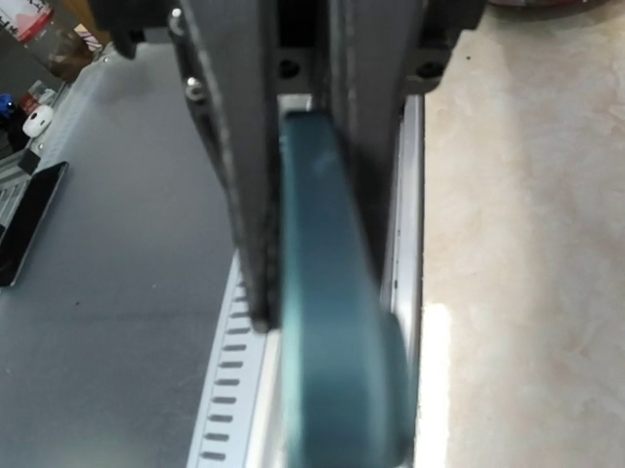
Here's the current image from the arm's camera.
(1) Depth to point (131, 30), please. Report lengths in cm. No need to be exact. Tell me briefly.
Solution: Looks like 12 centimetres.
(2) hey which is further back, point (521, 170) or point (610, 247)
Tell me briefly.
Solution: Point (521, 170) is the farther one.
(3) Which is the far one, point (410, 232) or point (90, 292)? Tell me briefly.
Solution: The farther one is point (90, 292).
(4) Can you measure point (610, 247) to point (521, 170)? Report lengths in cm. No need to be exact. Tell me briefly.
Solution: roughly 7 centimetres
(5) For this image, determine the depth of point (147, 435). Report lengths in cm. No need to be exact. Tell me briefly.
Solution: About 29 centimetres.
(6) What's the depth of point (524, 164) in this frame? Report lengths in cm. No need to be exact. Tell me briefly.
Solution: Around 27 centimetres.
